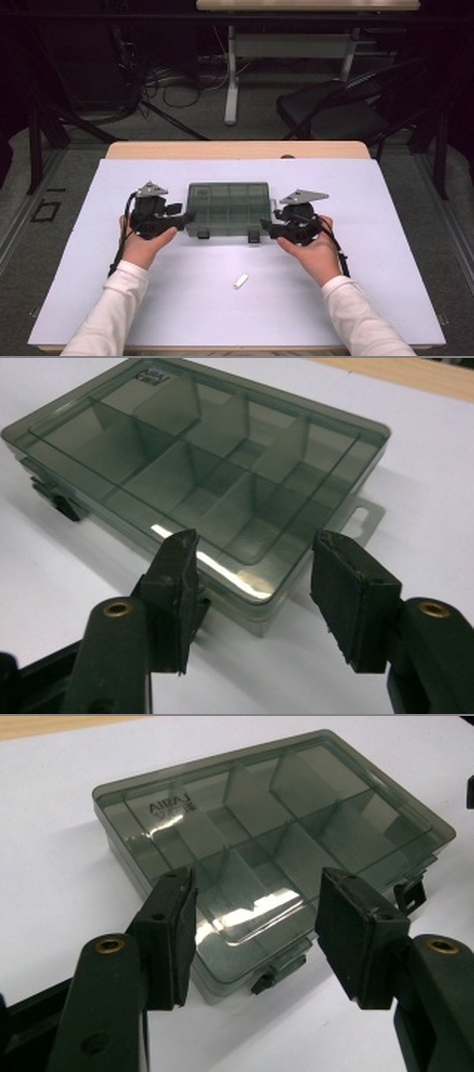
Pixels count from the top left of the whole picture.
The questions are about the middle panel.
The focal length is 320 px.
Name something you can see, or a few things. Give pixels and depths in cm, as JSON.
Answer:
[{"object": "box", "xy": [196, 455], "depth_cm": 19.5}]

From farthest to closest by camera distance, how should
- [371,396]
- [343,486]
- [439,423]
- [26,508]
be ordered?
[371,396], [439,423], [26,508], [343,486]

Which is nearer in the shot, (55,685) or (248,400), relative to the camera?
(55,685)

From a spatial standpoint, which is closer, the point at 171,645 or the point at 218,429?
the point at 171,645

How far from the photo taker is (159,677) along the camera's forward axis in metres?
0.156

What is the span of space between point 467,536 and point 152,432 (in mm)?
204

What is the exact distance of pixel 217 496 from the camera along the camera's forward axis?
21.9cm

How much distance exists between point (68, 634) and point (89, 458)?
10.7cm

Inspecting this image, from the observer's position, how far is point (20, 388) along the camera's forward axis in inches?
12.59

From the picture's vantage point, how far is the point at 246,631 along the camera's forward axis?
16.7 centimetres

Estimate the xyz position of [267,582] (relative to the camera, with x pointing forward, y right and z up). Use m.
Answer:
(0.131, 0.012, -0.019)

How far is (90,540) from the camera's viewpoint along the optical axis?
205 mm

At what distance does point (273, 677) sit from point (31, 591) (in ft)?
0.481

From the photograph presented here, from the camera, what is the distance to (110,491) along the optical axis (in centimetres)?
16.2

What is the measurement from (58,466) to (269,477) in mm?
122

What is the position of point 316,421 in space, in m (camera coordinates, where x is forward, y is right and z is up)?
(0.205, 0.050, 0.073)

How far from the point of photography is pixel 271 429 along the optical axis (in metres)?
0.234

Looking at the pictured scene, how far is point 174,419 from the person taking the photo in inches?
9.72
